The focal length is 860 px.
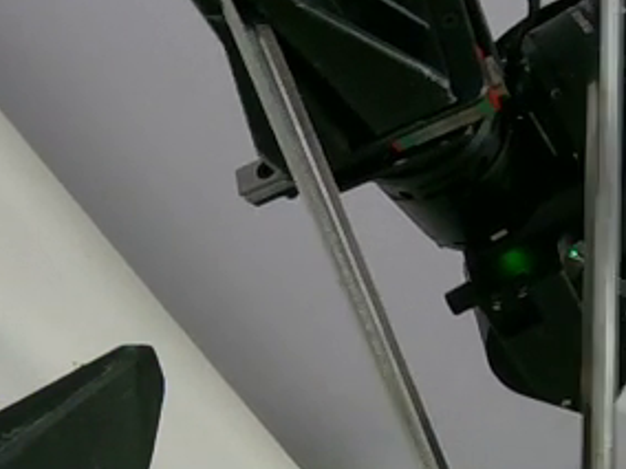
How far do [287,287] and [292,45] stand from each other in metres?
0.60

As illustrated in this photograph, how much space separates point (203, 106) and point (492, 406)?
1.219 feet

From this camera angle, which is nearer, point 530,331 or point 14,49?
point 530,331

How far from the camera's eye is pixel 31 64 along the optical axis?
0.75 metres

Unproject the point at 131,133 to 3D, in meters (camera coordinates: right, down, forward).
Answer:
(-0.154, -0.086, 0.756)

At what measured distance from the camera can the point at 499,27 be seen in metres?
0.67

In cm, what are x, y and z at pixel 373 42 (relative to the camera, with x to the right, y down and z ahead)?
(1.4, -4.3, 19.2)

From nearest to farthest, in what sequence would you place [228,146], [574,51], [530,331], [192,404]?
1. [574,51]
2. [530,331]
3. [192,404]
4. [228,146]

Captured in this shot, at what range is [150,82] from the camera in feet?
2.43

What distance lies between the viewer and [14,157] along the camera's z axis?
26.97 inches

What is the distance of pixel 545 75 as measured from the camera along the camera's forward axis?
0.29m

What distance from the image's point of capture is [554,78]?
292 millimetres

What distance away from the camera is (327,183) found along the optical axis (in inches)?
6.77

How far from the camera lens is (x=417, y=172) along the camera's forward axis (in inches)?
10.88

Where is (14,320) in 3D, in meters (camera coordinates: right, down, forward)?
(-0.191, 0.055, 0.571)

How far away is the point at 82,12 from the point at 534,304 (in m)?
0.54

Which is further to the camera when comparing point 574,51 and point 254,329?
point 254,329

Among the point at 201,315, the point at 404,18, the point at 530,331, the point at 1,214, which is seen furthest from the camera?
the point at 201,315

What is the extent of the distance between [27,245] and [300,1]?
1.620 feet

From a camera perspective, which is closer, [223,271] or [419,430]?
[419,430]

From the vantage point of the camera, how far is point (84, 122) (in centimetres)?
75.9

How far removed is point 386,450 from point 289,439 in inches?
3.66

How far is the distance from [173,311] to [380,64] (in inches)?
24.76
